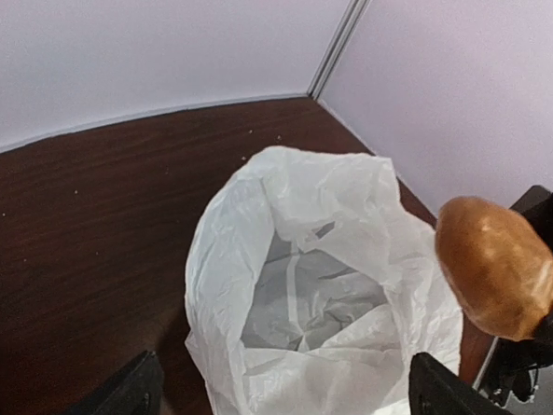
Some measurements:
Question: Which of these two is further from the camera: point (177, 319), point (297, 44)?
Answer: point (297, 44)

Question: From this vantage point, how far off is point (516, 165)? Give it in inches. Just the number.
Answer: 20.2

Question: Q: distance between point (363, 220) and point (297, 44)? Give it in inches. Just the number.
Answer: 20.7

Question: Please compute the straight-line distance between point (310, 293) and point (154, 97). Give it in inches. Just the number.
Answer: 17.2

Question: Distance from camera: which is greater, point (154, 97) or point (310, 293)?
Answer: point (154, 97)

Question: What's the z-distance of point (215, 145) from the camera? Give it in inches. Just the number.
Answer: 21.0

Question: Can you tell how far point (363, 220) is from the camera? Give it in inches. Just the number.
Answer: 12.4

